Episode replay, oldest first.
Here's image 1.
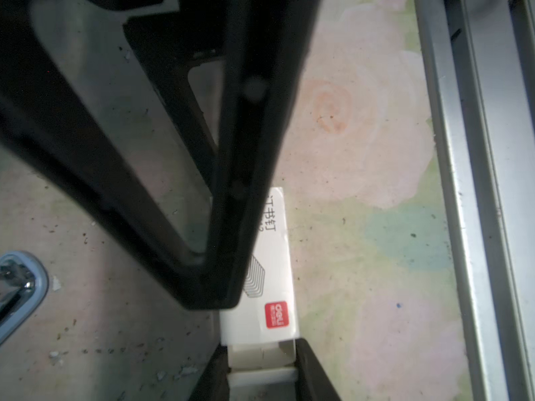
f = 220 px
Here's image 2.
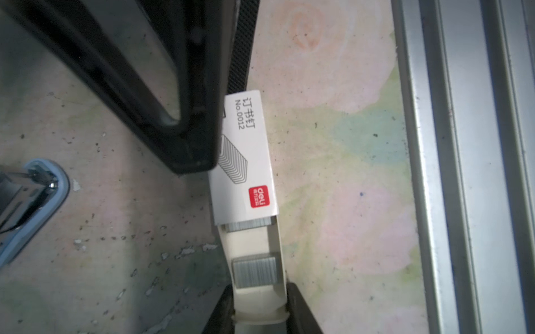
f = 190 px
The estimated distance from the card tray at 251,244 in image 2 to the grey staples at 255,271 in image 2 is 0.012 meters.
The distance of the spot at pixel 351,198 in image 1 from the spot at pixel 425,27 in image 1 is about 0.092 meters.
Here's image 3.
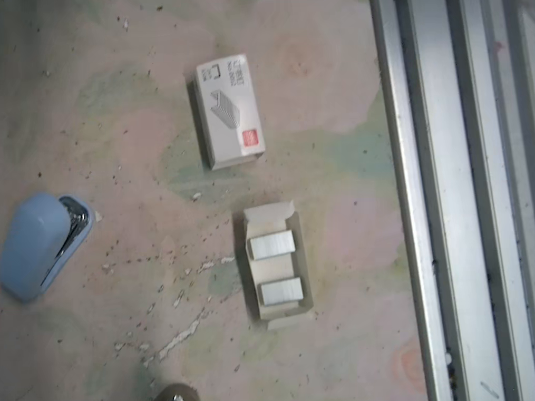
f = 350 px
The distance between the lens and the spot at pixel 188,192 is 0.216 meters.
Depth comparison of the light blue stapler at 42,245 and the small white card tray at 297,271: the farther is the small white card tray.
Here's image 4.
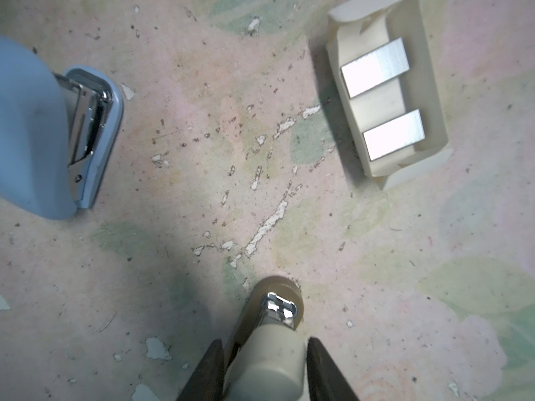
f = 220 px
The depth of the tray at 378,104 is 0.099 meters.
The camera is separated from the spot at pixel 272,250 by 0.115 meters.
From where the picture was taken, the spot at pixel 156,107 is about 0.108 meters away.
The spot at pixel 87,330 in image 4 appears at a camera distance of 0.125 meters.
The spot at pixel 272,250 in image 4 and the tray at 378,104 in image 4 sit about 0.078 meters from each other.
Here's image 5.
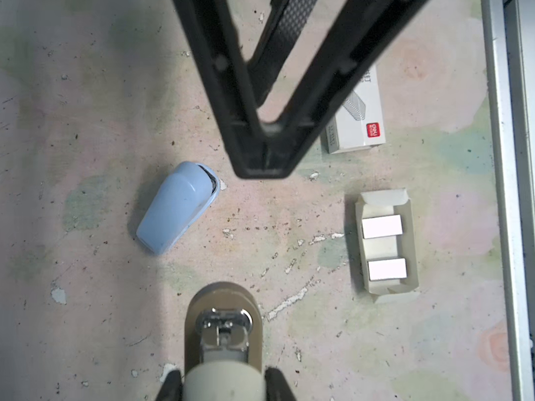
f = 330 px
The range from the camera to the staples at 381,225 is 0.233 meters.
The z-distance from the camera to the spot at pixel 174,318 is 0.226 meters.
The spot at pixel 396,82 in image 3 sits 0.246 meters from the camera.
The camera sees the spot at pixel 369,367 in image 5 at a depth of 0.239 meters.
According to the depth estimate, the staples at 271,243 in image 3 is 0.215 meters from the camera.
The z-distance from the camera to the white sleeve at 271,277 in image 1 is 0.085 meters.
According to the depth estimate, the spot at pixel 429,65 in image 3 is 0.250 meters from the camera.
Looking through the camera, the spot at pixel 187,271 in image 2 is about 0.097 meters away.
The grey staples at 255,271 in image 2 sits 0.085 meters from the camera.
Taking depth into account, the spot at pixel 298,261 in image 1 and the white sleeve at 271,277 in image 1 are 0.021 meters apart.
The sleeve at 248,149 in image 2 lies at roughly 0.086 meters from the camera.
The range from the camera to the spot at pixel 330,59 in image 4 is 0.099 meters.
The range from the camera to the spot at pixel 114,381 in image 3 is 0.196 meters.
